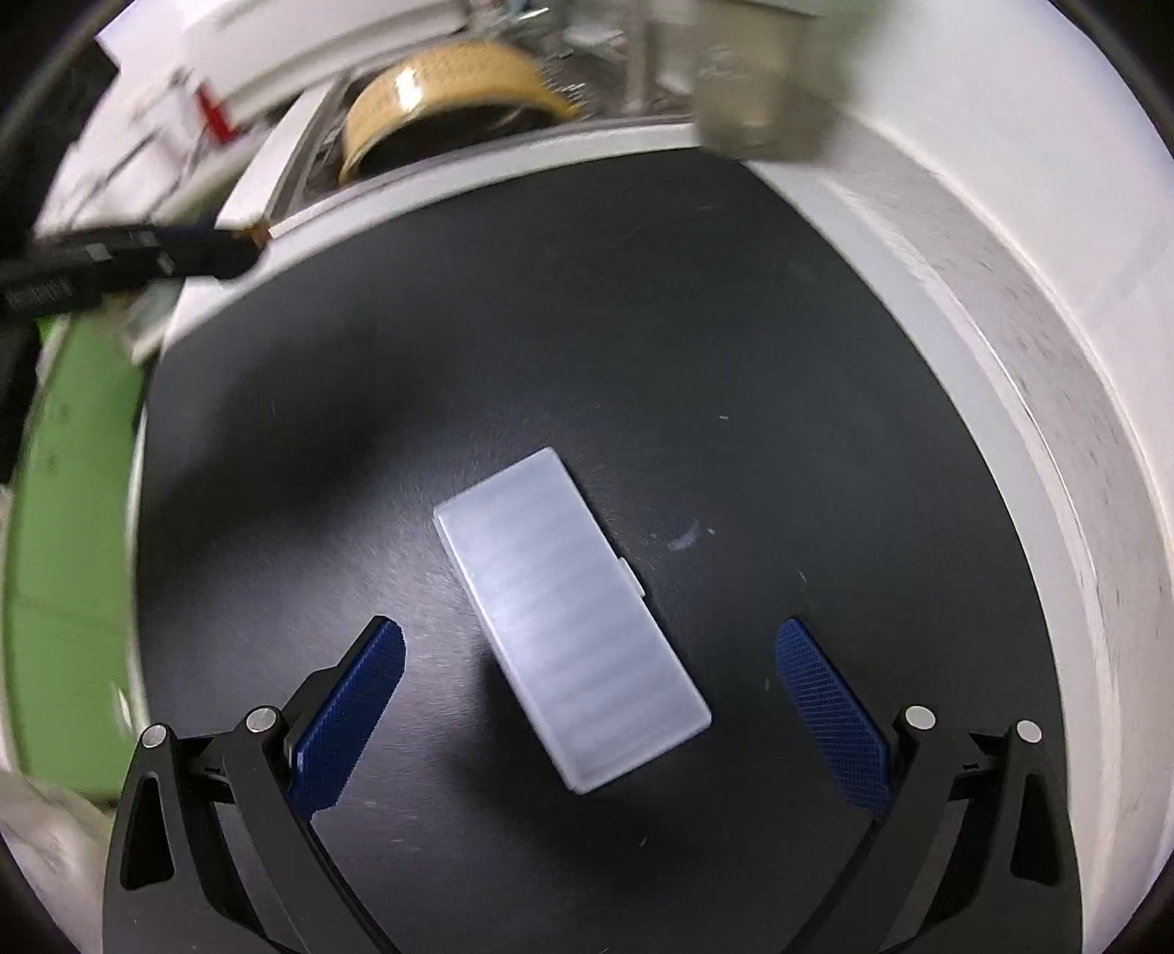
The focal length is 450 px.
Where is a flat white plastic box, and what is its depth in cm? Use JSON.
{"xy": [573, 617], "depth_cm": 14.0}
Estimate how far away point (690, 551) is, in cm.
15.2
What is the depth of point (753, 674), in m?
0.136
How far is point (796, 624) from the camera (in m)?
0.101
